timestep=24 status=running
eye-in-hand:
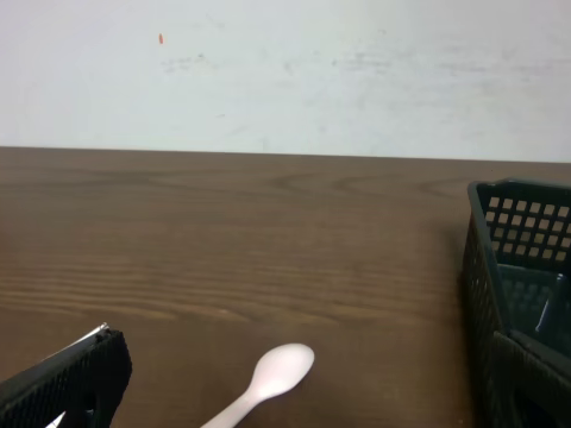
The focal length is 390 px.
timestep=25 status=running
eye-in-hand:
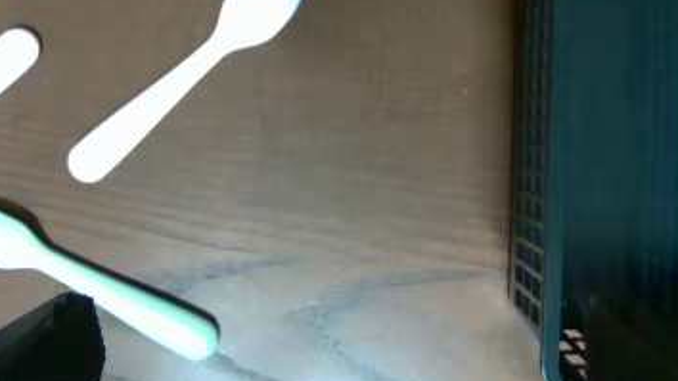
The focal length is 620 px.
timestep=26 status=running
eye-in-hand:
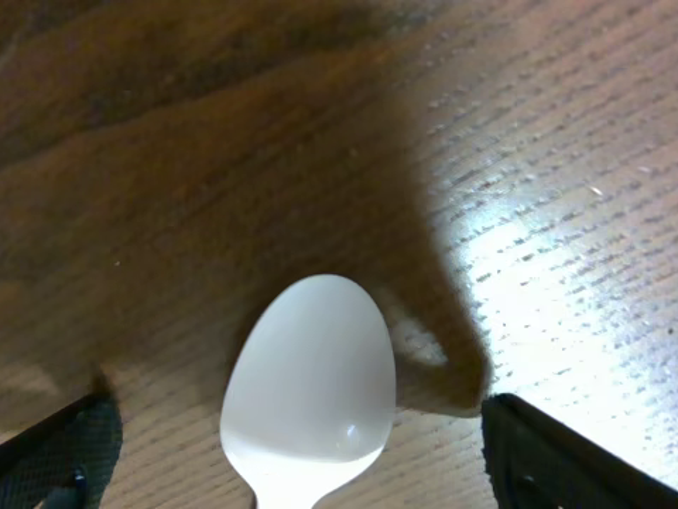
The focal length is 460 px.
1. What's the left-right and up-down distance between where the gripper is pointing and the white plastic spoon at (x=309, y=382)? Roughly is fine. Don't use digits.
right zero centimetres, then up one centimetre
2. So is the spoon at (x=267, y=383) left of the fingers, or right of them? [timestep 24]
left
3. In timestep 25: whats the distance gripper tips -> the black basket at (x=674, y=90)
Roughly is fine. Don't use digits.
thirty-two centimetres
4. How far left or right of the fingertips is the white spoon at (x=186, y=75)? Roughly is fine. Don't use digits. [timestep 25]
left eight centimetres
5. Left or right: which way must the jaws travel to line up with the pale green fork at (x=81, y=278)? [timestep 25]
left
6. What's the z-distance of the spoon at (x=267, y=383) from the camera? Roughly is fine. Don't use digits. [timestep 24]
twenty-six centimetres
